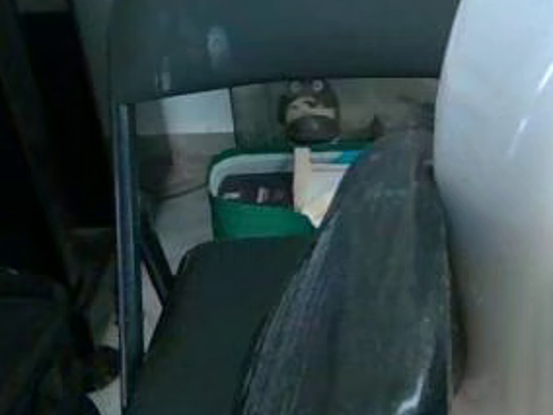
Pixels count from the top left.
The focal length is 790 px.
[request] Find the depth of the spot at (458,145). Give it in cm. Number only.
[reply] 7.3
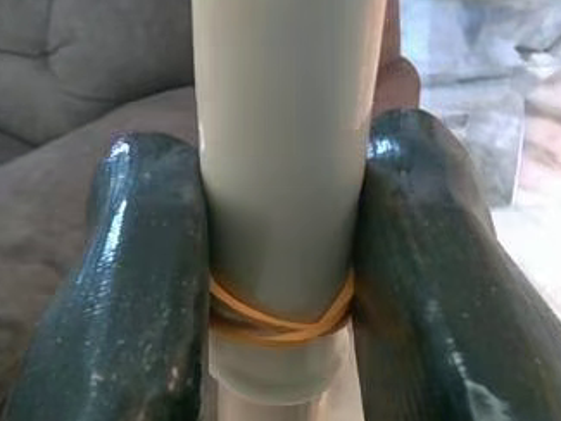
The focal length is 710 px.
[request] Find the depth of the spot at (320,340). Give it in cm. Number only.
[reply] 9.7
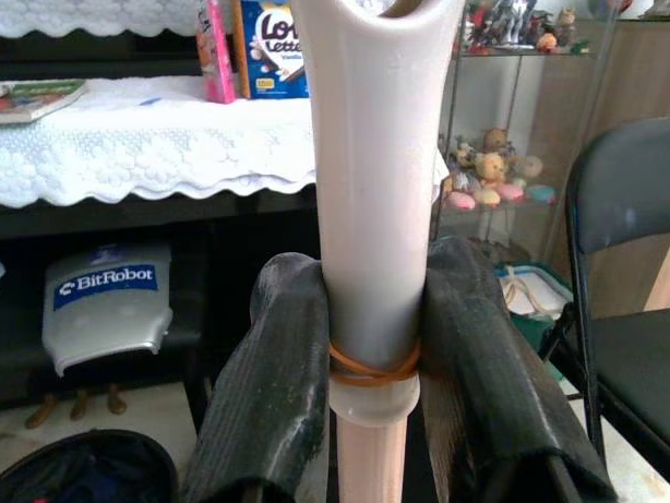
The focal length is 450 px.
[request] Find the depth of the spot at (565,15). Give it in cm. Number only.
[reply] 103.9
